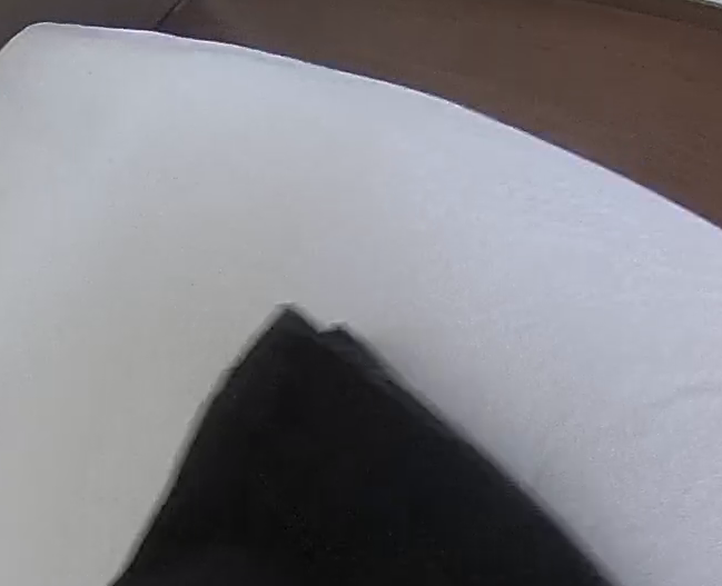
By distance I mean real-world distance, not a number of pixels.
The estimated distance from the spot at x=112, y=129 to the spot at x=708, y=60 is 105.4 centimetres.
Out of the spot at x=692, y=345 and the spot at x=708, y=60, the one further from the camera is the spot at x=708, y=60.
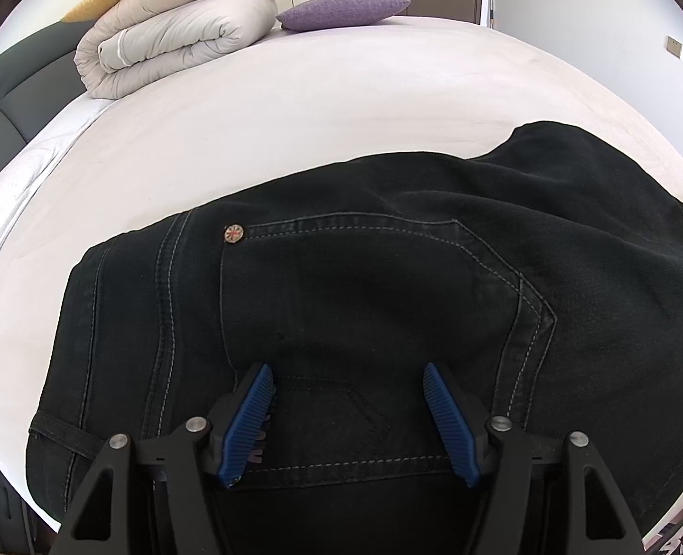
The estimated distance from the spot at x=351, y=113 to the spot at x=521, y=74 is 38.8 centimetres.
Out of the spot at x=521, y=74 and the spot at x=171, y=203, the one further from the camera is the spot at x=521, y=74.
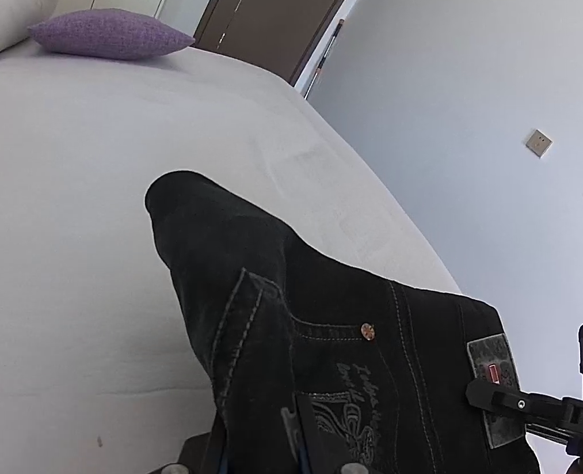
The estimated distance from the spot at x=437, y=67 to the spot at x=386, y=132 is 48.6 centimetres.
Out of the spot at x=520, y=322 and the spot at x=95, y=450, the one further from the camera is the spot at x=520, y=322.
